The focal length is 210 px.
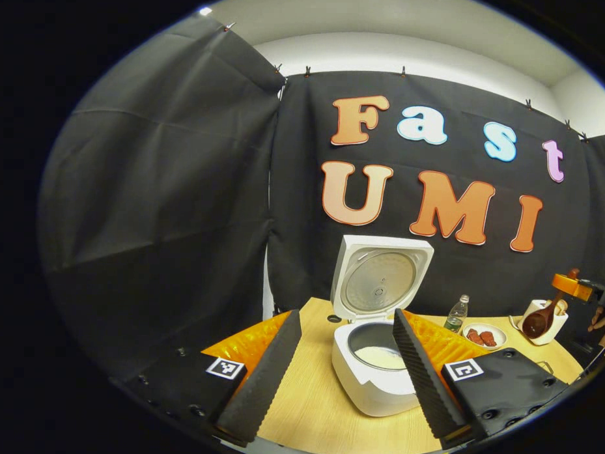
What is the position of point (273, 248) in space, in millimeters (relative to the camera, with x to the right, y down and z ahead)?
(-154, 127, 1087)

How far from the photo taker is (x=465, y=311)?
45.5cm

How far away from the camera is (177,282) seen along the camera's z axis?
602 millimetres

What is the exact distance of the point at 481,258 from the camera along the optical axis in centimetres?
65.5

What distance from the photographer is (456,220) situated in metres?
0.70

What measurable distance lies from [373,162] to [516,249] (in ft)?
2.74

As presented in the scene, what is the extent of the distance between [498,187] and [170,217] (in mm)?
1275

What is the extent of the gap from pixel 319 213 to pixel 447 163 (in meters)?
0.65

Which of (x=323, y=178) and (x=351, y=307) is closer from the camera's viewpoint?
(x=351, y=307)

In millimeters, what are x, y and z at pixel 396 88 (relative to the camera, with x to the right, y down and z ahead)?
(411, -786, 735)

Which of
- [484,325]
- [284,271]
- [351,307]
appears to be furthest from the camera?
[284,271]

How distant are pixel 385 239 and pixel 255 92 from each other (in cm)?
94.3

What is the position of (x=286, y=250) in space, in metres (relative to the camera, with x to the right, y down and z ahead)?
(-0.084, 0.138, 1.082)

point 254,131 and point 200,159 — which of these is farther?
point 254,131

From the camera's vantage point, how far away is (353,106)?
0.83 metres

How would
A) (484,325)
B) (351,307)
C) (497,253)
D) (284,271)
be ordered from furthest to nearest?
(284,271) → (497,253) → (484,325) → (351,307)

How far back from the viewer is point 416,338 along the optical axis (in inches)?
3.49

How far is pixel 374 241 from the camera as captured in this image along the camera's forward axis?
0.40 m

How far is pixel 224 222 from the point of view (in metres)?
0.80

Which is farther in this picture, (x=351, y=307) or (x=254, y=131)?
(x=254, y=131)

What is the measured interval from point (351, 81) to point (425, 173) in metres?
0.68

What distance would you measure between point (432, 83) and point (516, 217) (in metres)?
0.87

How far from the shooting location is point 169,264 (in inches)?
22.59
